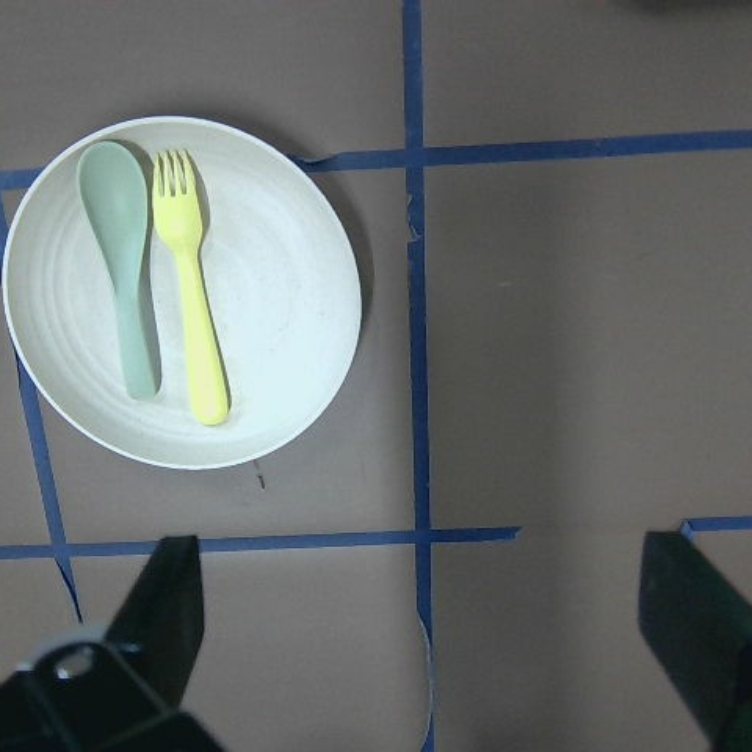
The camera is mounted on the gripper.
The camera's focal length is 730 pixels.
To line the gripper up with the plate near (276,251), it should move 2.7 inches left and 2.1 inches up.
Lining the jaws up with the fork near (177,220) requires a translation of 4.7 inches left and 2.8 inches up.
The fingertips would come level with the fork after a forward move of 10.1 inches.
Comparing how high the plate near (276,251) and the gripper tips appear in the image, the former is higher.
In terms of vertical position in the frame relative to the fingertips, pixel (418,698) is further down.
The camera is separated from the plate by 16.4 inches.
